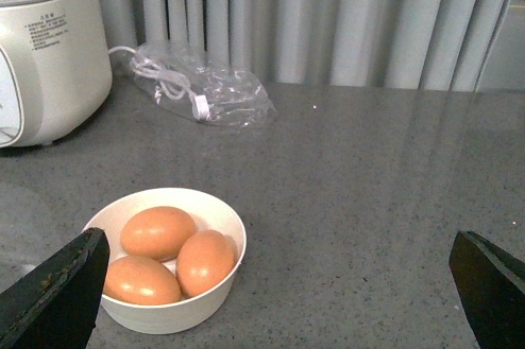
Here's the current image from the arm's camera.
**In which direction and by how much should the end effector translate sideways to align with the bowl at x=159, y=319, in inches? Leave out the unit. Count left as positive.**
+2.2

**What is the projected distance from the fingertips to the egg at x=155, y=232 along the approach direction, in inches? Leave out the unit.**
6.5

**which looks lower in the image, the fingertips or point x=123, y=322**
point x=123, y=322

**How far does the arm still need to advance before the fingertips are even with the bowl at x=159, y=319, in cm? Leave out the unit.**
9.8

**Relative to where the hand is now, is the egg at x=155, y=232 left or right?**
left

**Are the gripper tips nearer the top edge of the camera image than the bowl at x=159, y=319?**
yes

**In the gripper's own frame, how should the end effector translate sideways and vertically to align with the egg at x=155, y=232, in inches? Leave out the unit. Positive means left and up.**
(+2.7, -5.7)

